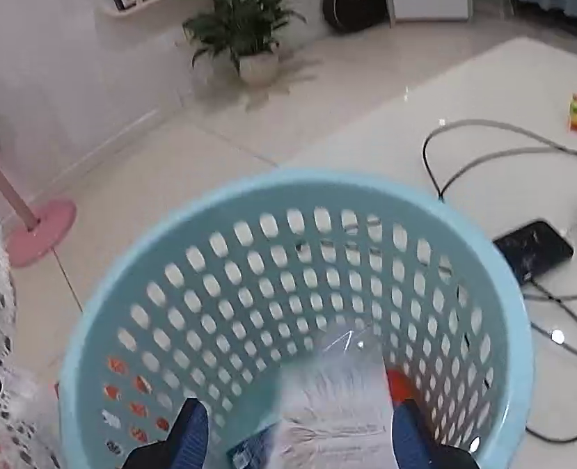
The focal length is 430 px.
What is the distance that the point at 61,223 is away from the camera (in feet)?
5.08

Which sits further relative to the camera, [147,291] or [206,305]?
[206,305]

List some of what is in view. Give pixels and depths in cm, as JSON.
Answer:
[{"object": "basket", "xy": [138, 301], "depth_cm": 28.5}]

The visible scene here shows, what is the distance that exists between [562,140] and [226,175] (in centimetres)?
109.6

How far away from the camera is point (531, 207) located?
569 millimetres

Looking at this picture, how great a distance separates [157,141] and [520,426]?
6.124 feet

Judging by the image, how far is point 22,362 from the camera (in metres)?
1.13

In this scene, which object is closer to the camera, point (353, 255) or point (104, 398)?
point (104, 398)

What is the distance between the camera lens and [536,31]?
1.98 meters

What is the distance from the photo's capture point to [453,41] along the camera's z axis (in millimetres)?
1981

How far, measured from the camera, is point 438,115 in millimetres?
780

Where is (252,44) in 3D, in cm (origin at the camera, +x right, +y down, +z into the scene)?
(-16.0, -83.5, 174.4)

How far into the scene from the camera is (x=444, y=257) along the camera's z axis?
10.29 inches

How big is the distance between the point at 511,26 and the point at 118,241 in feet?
7.73

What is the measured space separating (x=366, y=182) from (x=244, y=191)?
0.09 metres

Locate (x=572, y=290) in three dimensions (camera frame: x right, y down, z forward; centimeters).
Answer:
(36.1, 5.7, 45.7)

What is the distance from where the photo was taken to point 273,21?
1.72 metres

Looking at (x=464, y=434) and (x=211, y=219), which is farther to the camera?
(x=211, y=219)
